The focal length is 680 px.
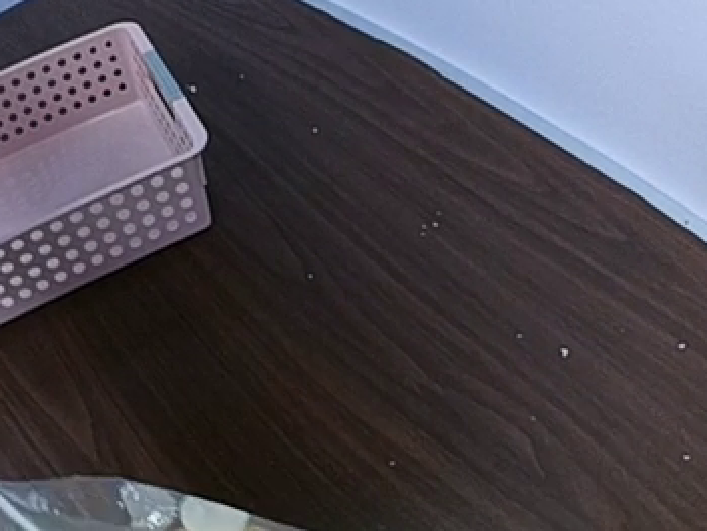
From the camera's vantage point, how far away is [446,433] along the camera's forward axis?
0.40m

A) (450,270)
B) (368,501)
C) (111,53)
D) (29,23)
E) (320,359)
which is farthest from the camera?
(29,23)

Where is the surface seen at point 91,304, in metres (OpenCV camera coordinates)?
(-0.190, 0.028, 0.469)

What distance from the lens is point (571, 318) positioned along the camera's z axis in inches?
17.61

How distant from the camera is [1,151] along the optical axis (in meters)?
0.56

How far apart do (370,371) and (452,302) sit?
3.01 inches

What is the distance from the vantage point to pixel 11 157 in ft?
1.87

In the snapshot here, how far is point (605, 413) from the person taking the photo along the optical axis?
0.40 meters

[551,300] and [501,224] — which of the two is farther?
[501,224]

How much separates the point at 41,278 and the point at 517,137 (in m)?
0.39

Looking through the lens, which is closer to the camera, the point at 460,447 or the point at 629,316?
the point at 460,447

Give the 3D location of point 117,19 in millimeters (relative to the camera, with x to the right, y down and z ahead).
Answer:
(-269, -282, 714)

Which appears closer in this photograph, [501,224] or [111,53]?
[501,224]

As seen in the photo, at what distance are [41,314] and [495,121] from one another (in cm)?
40.2

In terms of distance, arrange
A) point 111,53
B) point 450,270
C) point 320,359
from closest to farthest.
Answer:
point 320,359 → point 450,270 → point 111,53

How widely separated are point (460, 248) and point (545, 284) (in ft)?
0.22

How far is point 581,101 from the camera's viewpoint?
542 mm

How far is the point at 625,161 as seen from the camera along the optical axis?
1.773ft

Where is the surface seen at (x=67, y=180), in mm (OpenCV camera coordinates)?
(-245, -73, 546)

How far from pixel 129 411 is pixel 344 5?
0.49 meters

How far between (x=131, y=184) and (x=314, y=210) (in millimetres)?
145

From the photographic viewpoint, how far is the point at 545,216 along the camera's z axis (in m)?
0.50

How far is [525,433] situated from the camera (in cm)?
39.8
